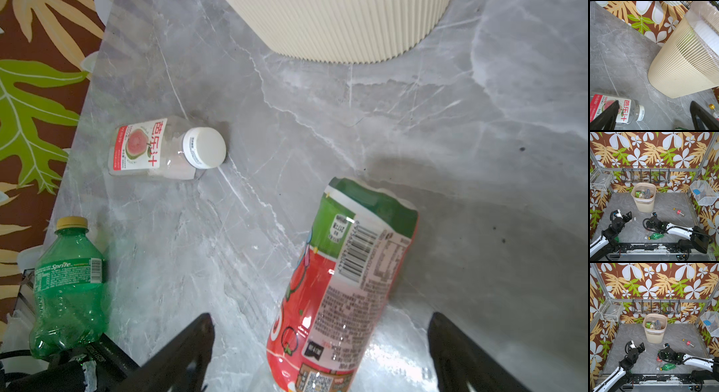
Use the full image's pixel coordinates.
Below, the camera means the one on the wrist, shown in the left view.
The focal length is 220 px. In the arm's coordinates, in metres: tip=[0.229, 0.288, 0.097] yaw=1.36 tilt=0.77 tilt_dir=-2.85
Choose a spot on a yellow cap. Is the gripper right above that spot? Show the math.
Yellow cap: pixel (72, 223)
Spot straight below the gripper: (341, 310)
Gap right in the image ~ -0.397 m
Gap up in the image ~ 0.056 m
Image right, in the arm's axes = (cos(yaw), sin(yaw)) = (cos(1.36), sin(1.36)) = (0.209, 0.978)
Image up, in the arm's axes = (-sin(yaw), cos(yaw)) = (-0.978, 0.209)
Move = gap right * image right + gap up * image up = -0.397 * (0.209, 0.978) + 0.056 * (-0.978, 0.209) = (-0.138, -0.377) m
Goal = tip + move = (0.229, 0.288) + (-0.138, -0.377) = (0.091, -0.089) m
Distance to move = sqrt((-0.138)**2 + (-0.377)**2) = 0.401 m
Lined up (within 0.02 m)? 0.401 >= 0.02, so no
